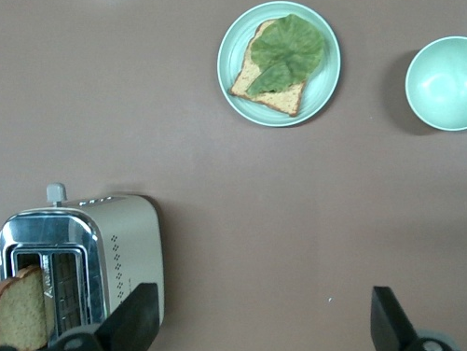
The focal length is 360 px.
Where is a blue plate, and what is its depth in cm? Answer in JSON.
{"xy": [321, 85], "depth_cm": 58.3}
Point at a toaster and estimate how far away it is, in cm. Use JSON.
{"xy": [95, 246], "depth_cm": 46.6}
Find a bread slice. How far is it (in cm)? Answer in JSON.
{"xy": [286, 102], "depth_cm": 57.8}
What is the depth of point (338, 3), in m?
0.58
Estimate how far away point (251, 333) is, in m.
0.63
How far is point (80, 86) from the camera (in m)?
0.65
